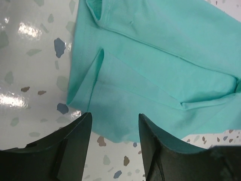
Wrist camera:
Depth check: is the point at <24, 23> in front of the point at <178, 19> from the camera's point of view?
Yes.

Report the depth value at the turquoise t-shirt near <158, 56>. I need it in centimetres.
23.2

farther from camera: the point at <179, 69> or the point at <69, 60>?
point at <179, 69>

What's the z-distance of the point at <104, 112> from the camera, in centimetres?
19.6

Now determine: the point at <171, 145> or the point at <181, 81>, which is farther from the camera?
point at <181, 81>

